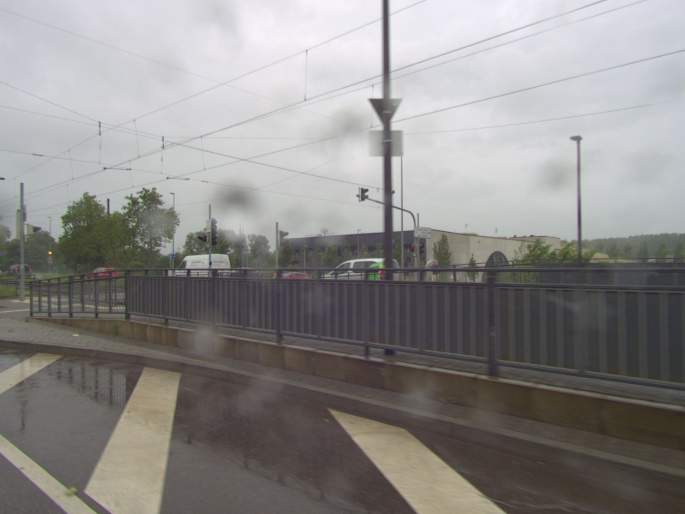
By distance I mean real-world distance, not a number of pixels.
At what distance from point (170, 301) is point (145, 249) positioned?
58950mm

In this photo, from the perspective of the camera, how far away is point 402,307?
4830 mm

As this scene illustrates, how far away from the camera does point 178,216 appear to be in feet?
194

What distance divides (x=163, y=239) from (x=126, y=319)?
182ft

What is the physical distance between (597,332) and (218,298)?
194 inches

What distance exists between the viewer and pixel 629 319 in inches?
143

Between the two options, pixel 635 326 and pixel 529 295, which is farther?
pixel 529 295

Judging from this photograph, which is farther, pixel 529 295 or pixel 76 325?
pixel 529 295

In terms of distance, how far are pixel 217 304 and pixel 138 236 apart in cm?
5532

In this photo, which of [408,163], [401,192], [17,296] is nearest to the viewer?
[17,296]

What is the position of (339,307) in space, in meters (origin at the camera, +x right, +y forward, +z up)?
(-0.04, 5.37, -0.57)

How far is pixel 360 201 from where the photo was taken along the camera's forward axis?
27668mm

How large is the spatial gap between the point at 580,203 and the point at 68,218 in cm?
7526

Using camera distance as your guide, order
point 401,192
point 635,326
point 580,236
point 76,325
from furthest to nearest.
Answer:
point 401,192 → point 580,236 → point 76,325 → point 635,326

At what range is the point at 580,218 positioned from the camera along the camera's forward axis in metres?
14.5

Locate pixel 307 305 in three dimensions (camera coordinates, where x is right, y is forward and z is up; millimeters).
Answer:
(-445, 5717, -581)

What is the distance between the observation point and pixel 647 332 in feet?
11.6

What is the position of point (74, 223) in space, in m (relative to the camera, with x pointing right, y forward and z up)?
(-42.29, 70.07, 5.16)

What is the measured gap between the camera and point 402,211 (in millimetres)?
31979

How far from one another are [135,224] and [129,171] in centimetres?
4375

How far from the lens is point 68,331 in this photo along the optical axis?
9.47m

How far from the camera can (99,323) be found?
9063 millimetres

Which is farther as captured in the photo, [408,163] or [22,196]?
[408,163]
